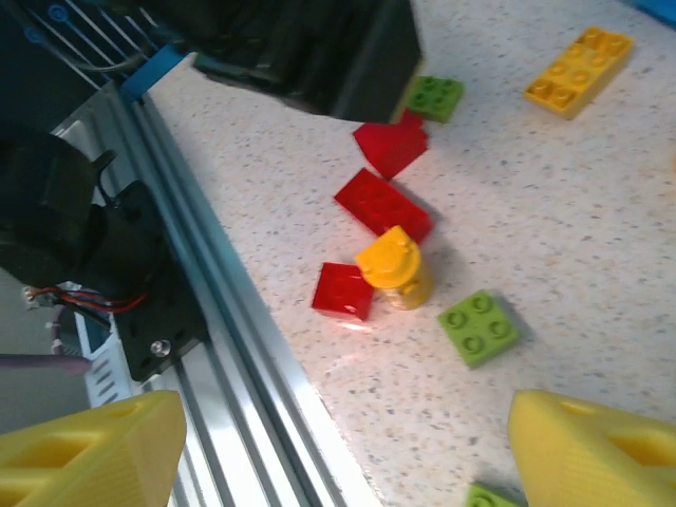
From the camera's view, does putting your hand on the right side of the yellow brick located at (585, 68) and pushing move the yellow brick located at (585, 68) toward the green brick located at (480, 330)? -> yes
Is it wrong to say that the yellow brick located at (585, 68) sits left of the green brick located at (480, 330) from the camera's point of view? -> yes
